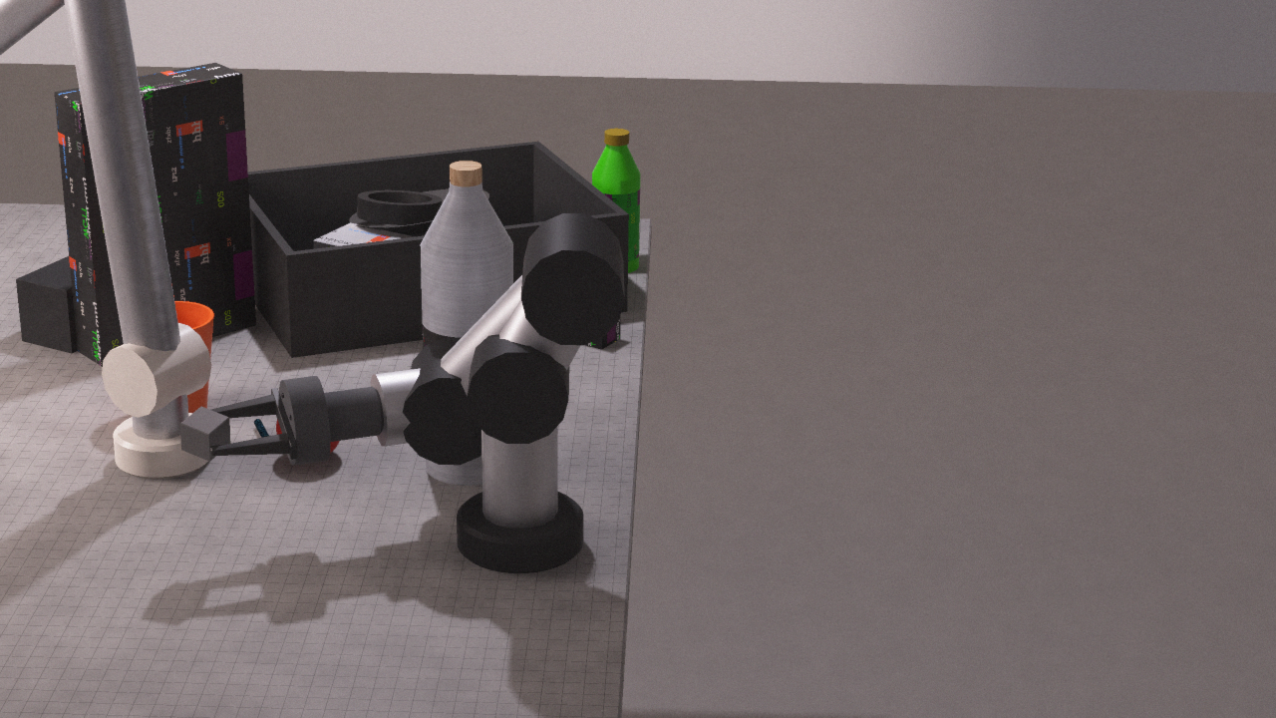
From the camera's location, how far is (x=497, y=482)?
1957 mm

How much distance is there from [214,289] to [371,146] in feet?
12.63

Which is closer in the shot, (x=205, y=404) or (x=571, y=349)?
(x=571, y=349)

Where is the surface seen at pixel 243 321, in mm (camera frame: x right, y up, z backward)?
(-448, 42, -2483)

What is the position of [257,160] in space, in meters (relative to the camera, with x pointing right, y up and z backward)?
(-1.062, 0.555, -6.110)

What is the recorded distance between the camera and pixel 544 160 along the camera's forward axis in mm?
2720

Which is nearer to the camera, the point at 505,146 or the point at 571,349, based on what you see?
the point at 571,349

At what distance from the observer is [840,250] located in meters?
5.50

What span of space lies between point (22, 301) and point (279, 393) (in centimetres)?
55.0

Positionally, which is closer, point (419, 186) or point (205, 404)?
point (205, 404)

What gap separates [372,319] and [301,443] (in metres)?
0.49

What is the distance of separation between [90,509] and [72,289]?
400mm

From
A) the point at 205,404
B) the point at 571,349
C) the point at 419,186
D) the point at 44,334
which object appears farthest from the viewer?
the point at 419,186

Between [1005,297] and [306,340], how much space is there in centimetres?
307.6

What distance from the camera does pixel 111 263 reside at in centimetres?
207.9

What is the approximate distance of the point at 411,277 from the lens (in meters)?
2.43

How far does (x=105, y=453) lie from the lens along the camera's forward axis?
218.0 cm

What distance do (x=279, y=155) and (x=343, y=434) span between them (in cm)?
428.3

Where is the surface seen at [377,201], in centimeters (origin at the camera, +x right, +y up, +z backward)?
(-30.3, 18.3, -254.4)

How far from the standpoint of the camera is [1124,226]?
18.730 feet

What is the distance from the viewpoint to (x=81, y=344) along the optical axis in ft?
7.89

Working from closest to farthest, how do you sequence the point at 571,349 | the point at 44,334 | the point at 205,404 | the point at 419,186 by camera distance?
the point at 571,349, the point at 205,404, the point at 44,334, the point at 419,186

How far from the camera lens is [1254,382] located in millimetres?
4773
